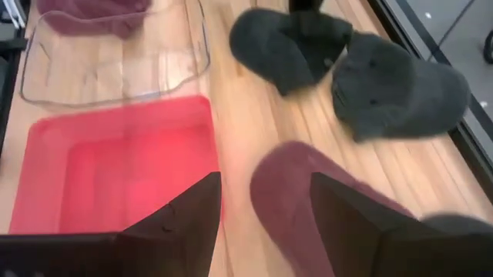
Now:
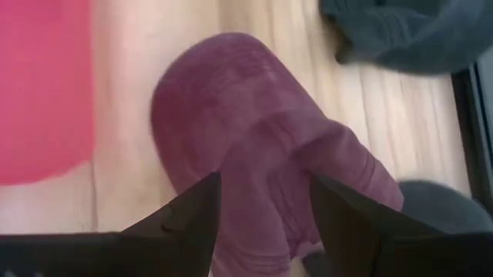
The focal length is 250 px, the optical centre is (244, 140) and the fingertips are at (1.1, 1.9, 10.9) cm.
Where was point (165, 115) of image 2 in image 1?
[258, 190]
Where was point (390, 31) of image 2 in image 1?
[380, 120]
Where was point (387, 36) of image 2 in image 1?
[380, 122]
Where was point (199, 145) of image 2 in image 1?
[279, 205]
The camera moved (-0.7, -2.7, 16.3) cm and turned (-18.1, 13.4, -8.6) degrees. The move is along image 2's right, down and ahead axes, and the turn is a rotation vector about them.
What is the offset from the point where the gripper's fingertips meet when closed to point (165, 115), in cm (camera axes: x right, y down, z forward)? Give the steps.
Same point in image 1: (258, 190)
Lens distortion: small
Corrected for the turn = (258, 190) rotated by (18.1, -13.4, 8.6) degrees = (197, 107)
Shift in x = 197 − 165 = 32 px
Pixels from centre = 197 − 244 = -47 px
Depth = (focal length × move right − pixels from centre × move ahead) ÷ shift = (250 × (-0.7) − (-47) × 16.3) ÷ 32 = (-175 − (-766.1)) ÷ 32 = 591.1 ÷ 32 = 18.5 cm
Right of the camera = (x − centre x) × depth ÷ focal length = (165 − 244) × 18.5 ÷ 250 = -5.8 cm
Down from the camera = (y − centre y) × depth ÷ focal length = (115 − 140) × 18.5 ÷ 250 = -1.9 cm
Offset = (right, down, depth) − fingertips = (-5.8, -1.9, 18.5) − (1.1, 1.9, 10.9) = (-6.9, -3.8, 7.6) cm
Is that point where the fingertips would close? no
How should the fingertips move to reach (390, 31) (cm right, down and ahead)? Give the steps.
Same point in image 1: (380, 120)
Lens distortion: small
Corrected for the turn = (380, 120) rotated by (18.1, -13.4, 8.6) degrees = (325, 58)
Shift in x = 325 − 390 = -65 px
Pixels from centre = 325 − 244 = 81 px
Depth = (focal length × move right − pixels from centre × move ahead) ÷ shift = (250 × (-0.7) − 81 × 16.3) ÷ (-65) = (-175 − 1320.3) ÷ (-65) = -1495.3 ÷ (-65) = 23.0 cm
Right of the camera = (x − centre x) × depth ÷ focal length = (390 − 244) × 23.0 ÷ 250 = 13.4 cm
Down from the camera = (y − centre y) × depth ÷ focal length = (31 − 140) × 23.0 ÷ 250 = -10.0 cm
Offset = (right, down, depth) − fingertips = (13.4, -10.0, 23.0) − (1.1, 1.9, 10.9) = (12.3, -11.9, 12.1) cm
Is that point where the fingertips would close? no
